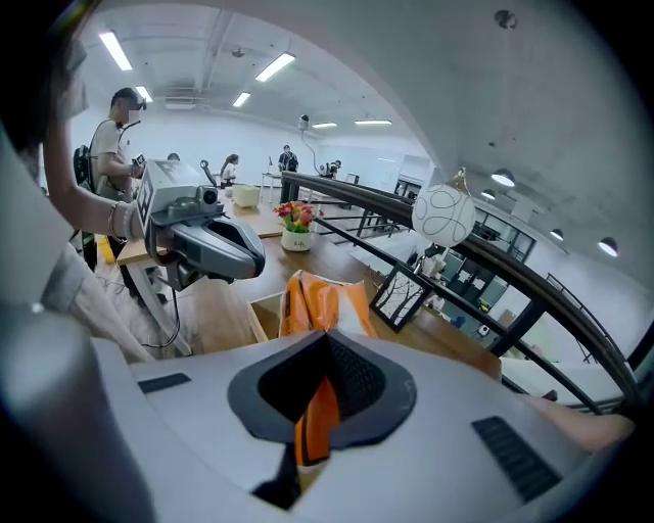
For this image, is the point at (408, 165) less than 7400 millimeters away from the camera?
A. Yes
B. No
A
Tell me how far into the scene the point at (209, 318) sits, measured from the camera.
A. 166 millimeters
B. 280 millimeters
B
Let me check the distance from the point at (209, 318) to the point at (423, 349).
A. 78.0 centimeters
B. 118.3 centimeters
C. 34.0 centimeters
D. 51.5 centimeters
D
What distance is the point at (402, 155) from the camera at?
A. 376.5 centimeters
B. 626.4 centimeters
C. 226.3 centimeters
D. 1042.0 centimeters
A
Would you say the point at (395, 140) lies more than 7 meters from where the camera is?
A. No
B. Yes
A
